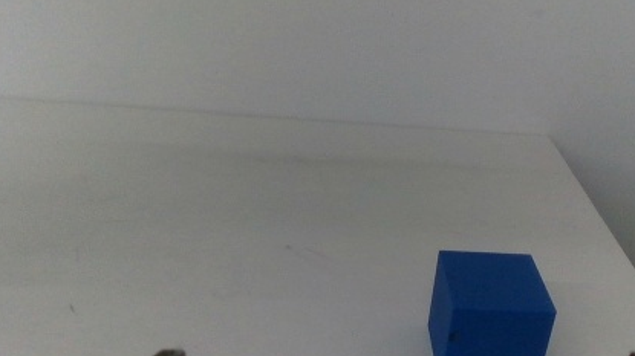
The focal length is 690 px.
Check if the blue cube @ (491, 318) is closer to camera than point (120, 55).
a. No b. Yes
b
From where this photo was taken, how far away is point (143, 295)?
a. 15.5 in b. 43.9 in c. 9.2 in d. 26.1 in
a
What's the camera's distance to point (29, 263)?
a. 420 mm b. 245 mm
a
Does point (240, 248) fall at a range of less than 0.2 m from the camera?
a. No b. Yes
a
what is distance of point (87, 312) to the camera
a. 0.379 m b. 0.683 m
a
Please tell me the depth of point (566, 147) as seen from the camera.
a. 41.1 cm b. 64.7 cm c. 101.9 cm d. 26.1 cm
b
